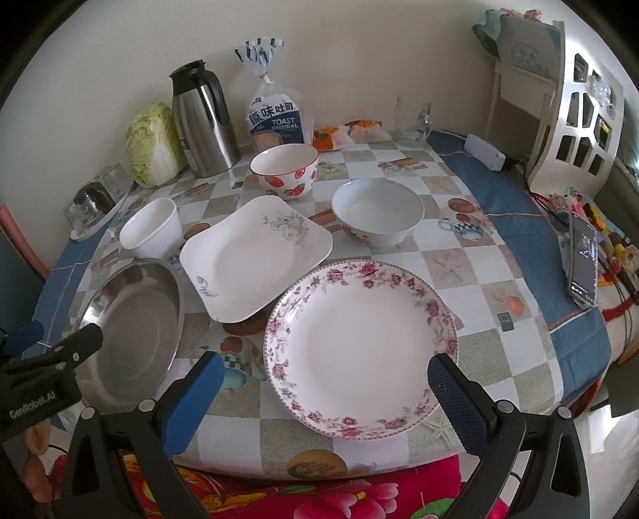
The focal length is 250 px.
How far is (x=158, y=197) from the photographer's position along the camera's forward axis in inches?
18.11

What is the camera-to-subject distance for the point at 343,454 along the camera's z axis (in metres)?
0.176

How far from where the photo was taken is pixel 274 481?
16.9cm

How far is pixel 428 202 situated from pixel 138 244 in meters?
0.448

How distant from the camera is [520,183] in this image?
401mm

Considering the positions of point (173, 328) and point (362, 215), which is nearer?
point (173, 328)

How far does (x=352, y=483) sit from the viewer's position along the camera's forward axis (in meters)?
0.163

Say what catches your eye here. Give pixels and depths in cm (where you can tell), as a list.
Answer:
- pale bowl [378,212]: 31.5 cm
- square white plate [256,256]: 31.1 cm
- rose-rimmed plate [360,347]: 23.2 cm
- checked desk [459,256]: 29.2 cm
- strawberry bowl [284,170]

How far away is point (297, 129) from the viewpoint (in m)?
0.425

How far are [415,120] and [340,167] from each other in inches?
8.89

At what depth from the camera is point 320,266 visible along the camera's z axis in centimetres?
30.0

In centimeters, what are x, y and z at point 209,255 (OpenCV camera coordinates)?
(-15.8, -3.5, 31.0)

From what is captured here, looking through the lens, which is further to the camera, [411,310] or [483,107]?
[483,107]

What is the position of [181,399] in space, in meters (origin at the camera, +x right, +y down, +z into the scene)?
(-0.049, 0.041, 0.067)

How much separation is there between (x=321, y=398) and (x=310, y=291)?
110 millimetres

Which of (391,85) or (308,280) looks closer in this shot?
(308,280)

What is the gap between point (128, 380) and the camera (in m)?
0.218

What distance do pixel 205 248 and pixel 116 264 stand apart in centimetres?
23.6
